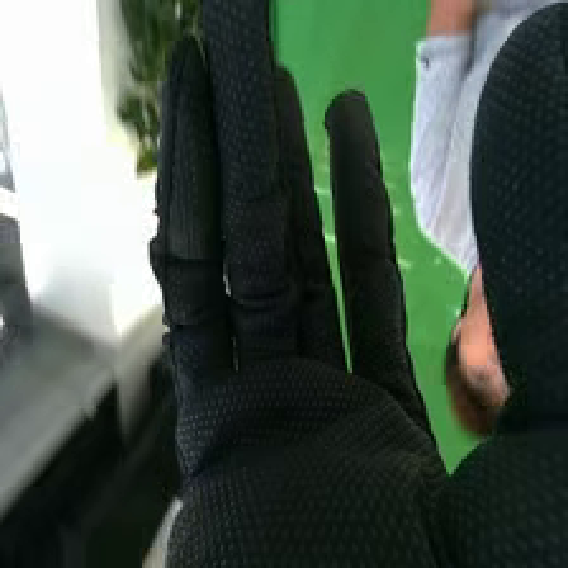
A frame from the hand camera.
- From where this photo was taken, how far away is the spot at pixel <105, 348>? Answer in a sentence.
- The distance from the camera to the spot at pixel <105, 348> comes out to 7.3 ft.
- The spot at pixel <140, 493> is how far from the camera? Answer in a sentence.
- The scene depth at the spot at pixel <140, 493> is 6.8 ft.
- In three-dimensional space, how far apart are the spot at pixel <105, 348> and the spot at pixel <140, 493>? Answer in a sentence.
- The vector from the spot at pixel <105, 348> to the spot at pixel <140, 493> has a length of 2.3 ft.
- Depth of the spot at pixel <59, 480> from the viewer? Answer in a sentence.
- The distance from the camera to the spot at pixel <59, 480> is 6.8 ft.
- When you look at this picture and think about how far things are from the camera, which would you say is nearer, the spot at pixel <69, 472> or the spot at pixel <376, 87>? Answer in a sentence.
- From the camera's viewpoint, the closer of the spot at pixel <69, 472> and the spot at pixel <376, 87> is the spot at pixel <376, 87>.
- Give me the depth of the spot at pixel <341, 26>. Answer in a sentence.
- Seen from the camera, the spot at pixel <341, 26> lies at a depth of 3.7 ft.
